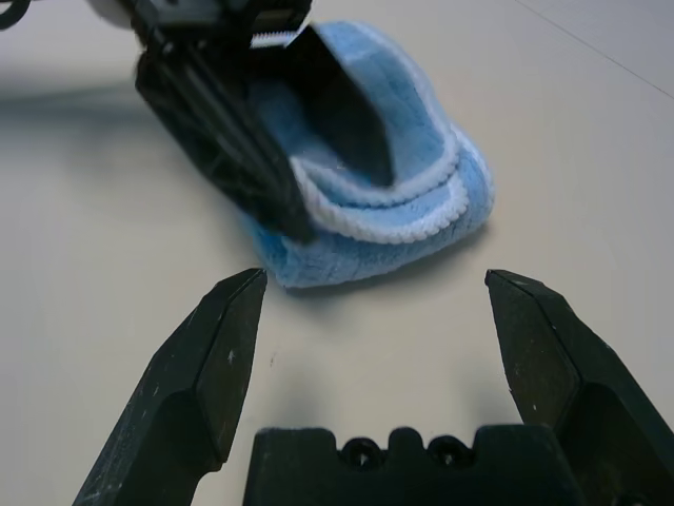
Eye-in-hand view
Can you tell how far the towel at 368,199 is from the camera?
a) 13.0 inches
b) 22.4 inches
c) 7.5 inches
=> c
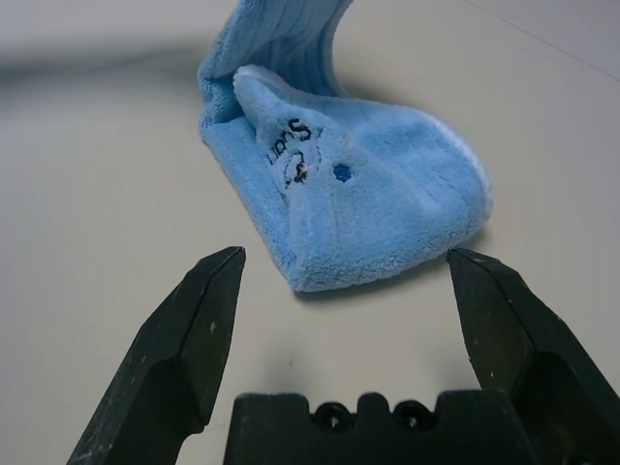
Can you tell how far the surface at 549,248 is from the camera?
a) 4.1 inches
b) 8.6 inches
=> b
